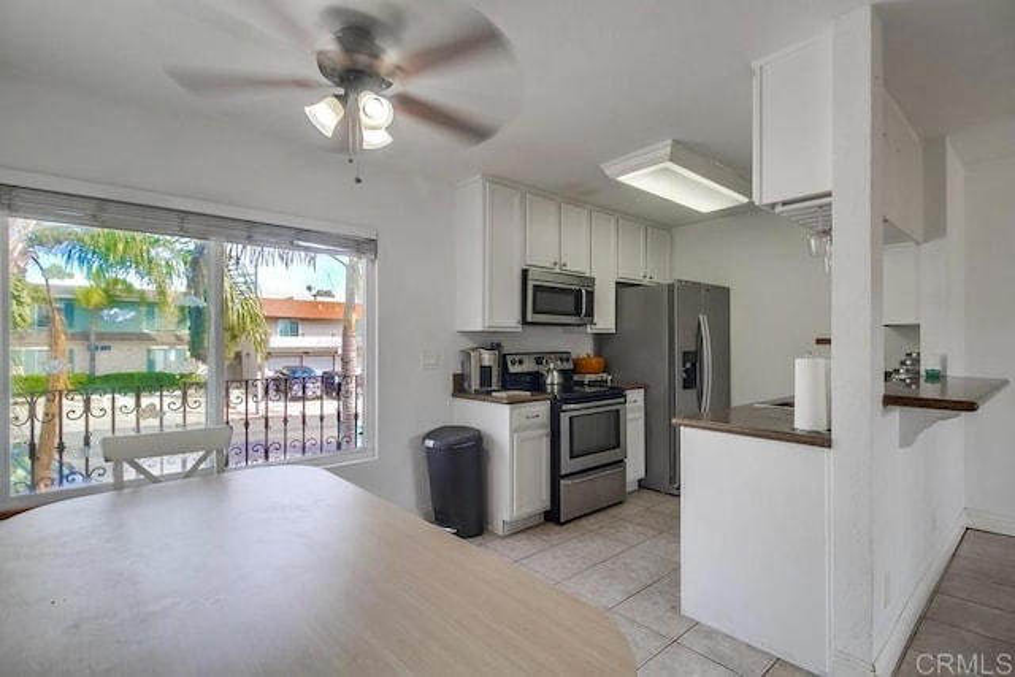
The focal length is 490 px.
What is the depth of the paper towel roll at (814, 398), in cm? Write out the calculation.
Opposite edges: (812, 356), (811, 432)
Physical size ≈ 29.6 cm
Apparent size = √((812 - 811)² + (432 - 356)²) = 76 px
Distance from the camera = focal length × physical size / apparent size = 490 × 29.6 / 76 = 190.8 cm
